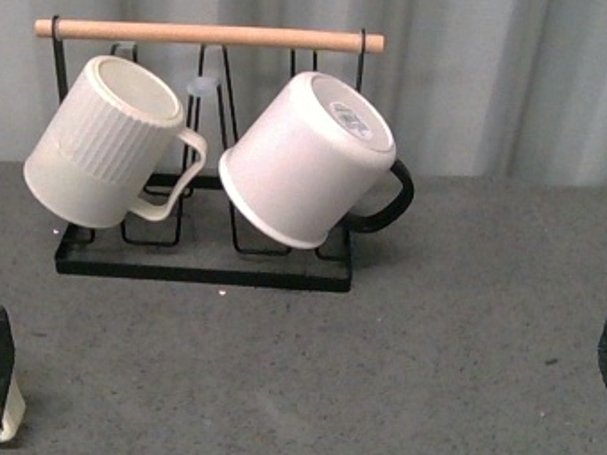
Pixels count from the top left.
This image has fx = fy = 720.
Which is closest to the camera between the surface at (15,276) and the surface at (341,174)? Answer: the surface at (341,174)
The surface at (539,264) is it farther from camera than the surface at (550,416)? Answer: yep
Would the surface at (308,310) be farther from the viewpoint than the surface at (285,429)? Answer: yep
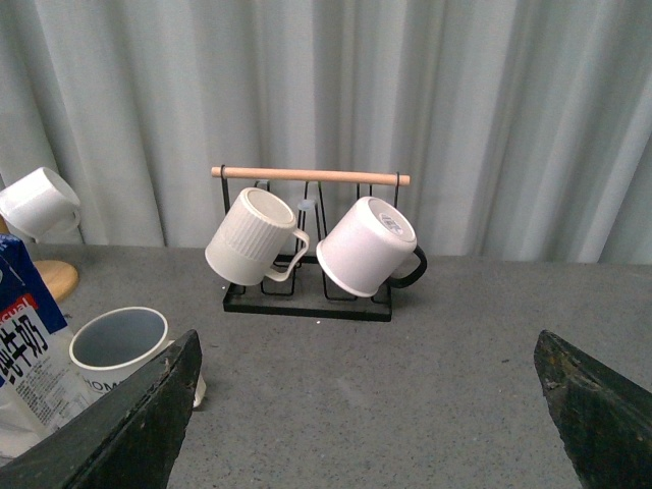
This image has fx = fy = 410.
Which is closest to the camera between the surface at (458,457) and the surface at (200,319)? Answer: the surface at (458,457)
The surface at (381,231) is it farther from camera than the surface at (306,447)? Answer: yep
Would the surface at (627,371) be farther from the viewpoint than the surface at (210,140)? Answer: nope
